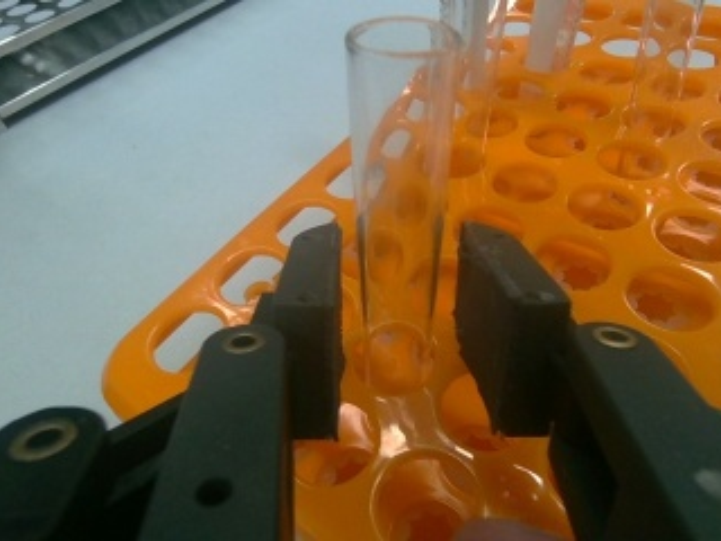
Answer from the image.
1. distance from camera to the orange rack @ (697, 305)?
4.3 inches
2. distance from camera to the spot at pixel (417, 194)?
2.7 inches
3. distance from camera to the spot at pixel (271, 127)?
10.5 inches
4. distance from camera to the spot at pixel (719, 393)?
3.6 inches
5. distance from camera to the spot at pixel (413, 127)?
2.5 inches
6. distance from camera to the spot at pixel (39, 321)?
7.7 inches
